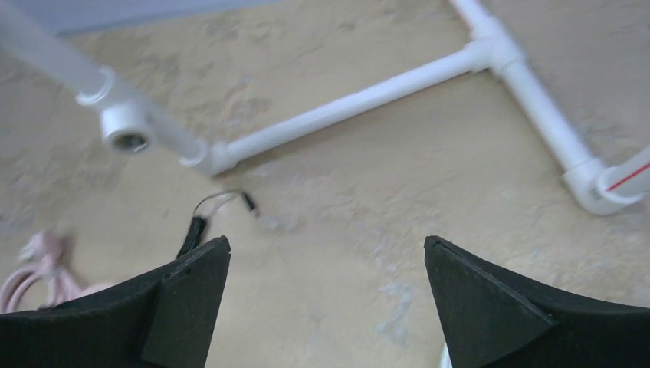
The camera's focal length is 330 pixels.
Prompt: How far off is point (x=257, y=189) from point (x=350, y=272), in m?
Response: About 0.149 m

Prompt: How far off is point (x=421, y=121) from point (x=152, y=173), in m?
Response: About 0.352 m

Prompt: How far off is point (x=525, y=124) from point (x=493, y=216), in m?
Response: About 0.112 m

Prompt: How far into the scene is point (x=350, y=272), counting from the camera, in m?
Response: About 0.343 m

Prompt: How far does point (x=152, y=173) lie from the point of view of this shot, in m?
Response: About 0.440 m

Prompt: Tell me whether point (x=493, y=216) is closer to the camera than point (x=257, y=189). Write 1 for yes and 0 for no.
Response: 1

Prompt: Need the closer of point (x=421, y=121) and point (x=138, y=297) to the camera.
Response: Point (x=138, y=297)

